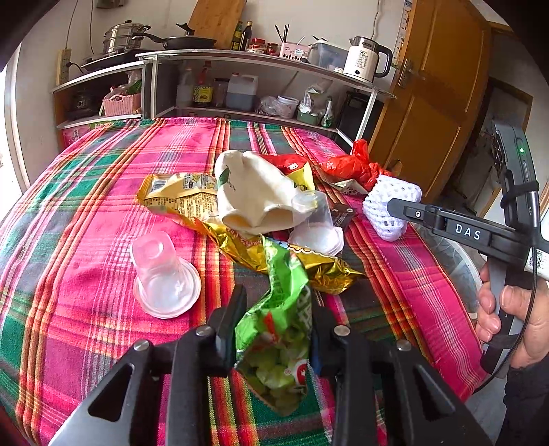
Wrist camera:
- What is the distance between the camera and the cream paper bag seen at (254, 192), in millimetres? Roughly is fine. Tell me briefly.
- Looks like 180 mm.
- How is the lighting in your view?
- Bright and clear
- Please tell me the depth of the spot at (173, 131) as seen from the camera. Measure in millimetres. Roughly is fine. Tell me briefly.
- About 333 mm from the camera.
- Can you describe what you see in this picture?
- A black gripper is holding a green wrapper over a plaid-covered table with crumpled packaging and clear plastic pieces, while a hand holds another black device on the right and kitchen shelves stand behind.
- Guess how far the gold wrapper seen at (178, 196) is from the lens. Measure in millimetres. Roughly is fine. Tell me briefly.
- 183 mm.
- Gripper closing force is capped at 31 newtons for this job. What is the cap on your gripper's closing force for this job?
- The closing force is capped at 31 newtons.
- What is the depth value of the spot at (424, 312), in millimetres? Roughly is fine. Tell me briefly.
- 147 mm.
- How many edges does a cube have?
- Twelve edges
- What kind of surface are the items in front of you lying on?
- They are lying on a table covered with a colorful plaid cloth.
